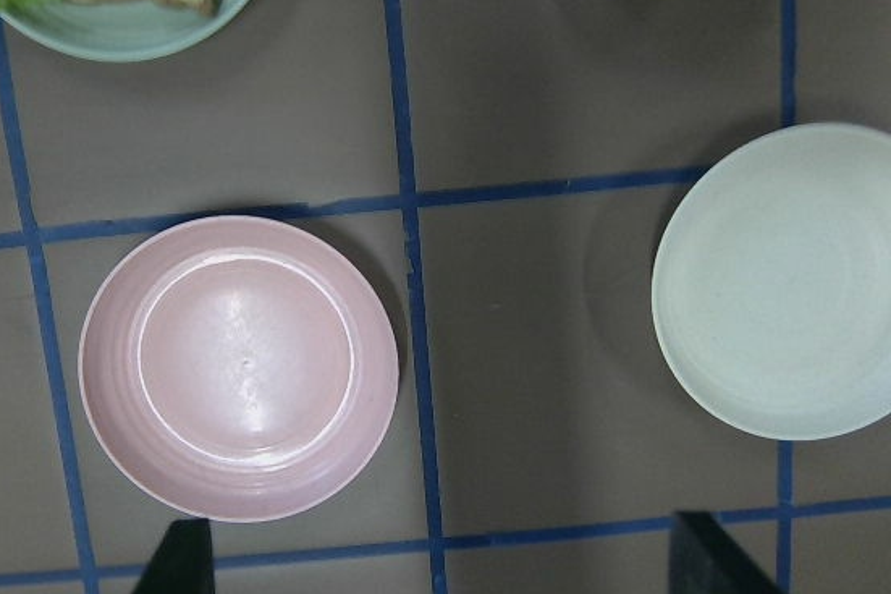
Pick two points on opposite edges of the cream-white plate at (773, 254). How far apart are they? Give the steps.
True span ≈ 19.7 cm
Opposite edges: (771, 133), (771, 437)
Span in the image = 437 - 133 = 304 px
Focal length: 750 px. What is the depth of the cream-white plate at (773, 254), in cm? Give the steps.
Distance from the camera = focal length * true span / span in the image = 750 * 19.7 / 304 = 48.6 cm
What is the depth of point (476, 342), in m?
0.500
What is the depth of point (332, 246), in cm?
48.7
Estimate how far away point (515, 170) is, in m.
0.479
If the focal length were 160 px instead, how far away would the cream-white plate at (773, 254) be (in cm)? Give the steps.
Distance from the camera = focal length * true span / span in the image = 160 * 19.7 / 304 = 10.4 cm
